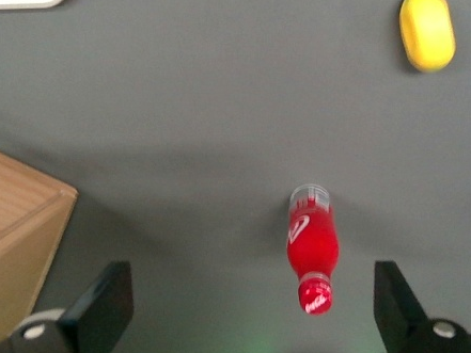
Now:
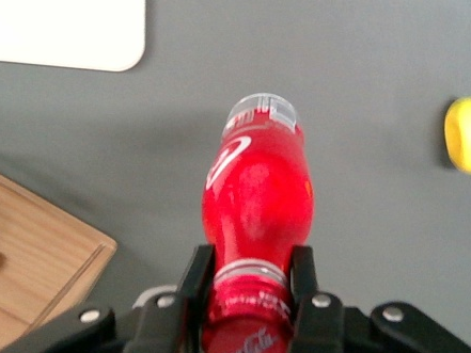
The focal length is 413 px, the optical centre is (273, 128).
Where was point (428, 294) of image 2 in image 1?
[414, 218]
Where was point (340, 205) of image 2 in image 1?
[301, 126]
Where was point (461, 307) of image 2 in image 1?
[454, 230]
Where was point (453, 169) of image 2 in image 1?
[420, 72]
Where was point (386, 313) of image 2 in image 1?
on the gripper
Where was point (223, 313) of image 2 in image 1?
moved
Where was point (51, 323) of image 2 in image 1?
on the gripper
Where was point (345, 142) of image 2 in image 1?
[296, 56]
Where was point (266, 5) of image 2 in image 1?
out of view
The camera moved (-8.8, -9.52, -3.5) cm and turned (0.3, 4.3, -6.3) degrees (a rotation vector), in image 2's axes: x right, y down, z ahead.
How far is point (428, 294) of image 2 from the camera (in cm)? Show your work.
In image 1: (414, 218)
Lens distortion: small
Corrected for the turn = (414, 218) rotated by (-0.3, -4.3, 6.3) degrees = (370, 231)
Disparity in y = 231 − 294 = -63 px
Pixels from centre = 231 − 128 = 103 px
Depth = (focal length × move down − pixels from centre × move ahead) / disparity = (413 × (-9.52) − 103 × (-3.5)) / (-63) = (-3931.76 − (-360.5)) / (-63) = -3571.26 / (-63) = 56.7 cm
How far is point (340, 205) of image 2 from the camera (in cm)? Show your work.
In image 1: (301, 126)
Lens distortion: small
Corrected for the turn = (301, 126) rotated by (-0.3, -4.3, 6.3) degrees = (270, 130)
Disparity in y = 130 − 205 = -75 px
Pixels from centre = 130 − 128 = 2 px
Depth = (focal length × move down − pixels from centre × move ahead) / disparity = (413 × (-9.52) − 2 × (-3.5)) / (-75) = (-3931.76 − (-7)) / (-75) = -3924.76 / (-75) = 52.3 cm
